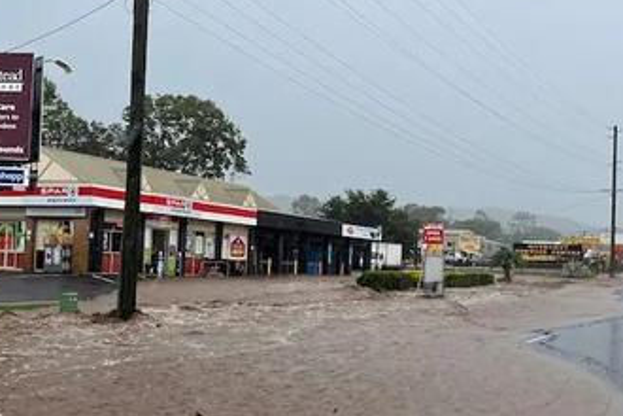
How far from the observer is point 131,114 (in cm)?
2168

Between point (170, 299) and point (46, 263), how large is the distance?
16583mm

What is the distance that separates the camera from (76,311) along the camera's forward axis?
23.7m

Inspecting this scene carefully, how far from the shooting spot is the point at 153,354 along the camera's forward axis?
53.9 ft

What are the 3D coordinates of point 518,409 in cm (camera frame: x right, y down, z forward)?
(256, 249, 1256)

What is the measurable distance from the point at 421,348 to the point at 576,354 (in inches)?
115

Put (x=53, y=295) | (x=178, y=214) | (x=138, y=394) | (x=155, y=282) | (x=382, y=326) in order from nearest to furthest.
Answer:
(x=138, y=394), (x=382, y=326), (x=53, y=295), (x=155, y=282), (x=178, y=214)

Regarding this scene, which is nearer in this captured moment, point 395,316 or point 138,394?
point 138,394

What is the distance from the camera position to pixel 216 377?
46.4ft

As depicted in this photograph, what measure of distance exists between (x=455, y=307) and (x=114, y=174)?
83.3 feet

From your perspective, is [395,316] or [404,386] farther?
[395,316]

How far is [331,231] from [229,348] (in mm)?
49905

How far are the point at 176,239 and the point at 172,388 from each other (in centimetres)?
3895

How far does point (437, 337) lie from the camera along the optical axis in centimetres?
2170

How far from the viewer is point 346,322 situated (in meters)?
24.9

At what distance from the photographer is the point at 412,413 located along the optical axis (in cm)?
1197

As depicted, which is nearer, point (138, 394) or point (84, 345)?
point (138, 394)

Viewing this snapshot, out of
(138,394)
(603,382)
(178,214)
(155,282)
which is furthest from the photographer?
(178,214)

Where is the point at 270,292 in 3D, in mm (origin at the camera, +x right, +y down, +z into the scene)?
(-1518, 3144, 37926)

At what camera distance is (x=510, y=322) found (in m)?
27.7

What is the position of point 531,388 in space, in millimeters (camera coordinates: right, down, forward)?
(3104, 2549, 14343)

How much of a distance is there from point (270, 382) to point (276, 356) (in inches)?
119

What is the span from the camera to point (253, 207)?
205ft
